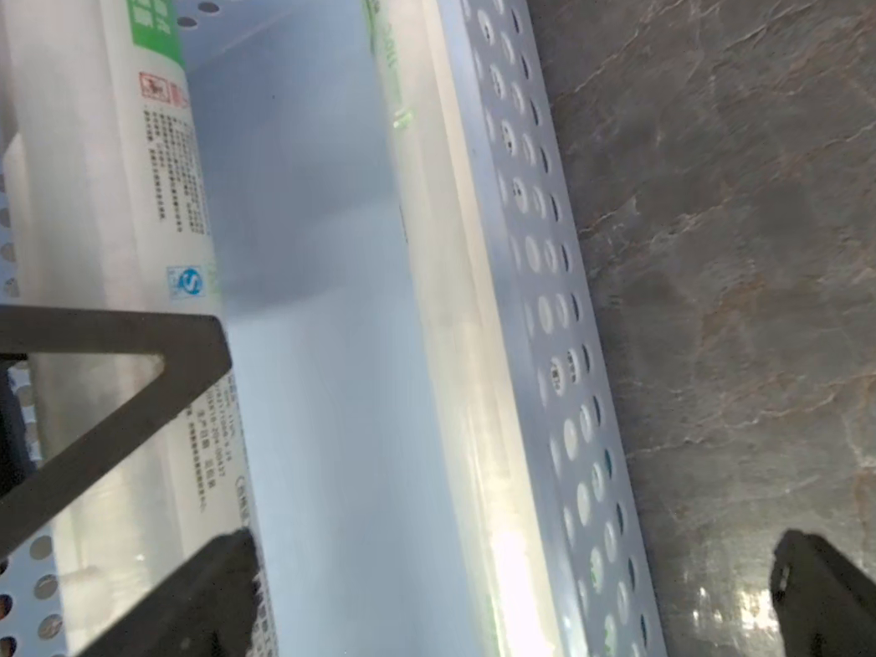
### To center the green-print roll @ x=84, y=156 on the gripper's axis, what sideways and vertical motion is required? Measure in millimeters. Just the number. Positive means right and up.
-115, 43

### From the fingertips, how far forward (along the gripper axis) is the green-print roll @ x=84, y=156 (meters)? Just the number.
0.084

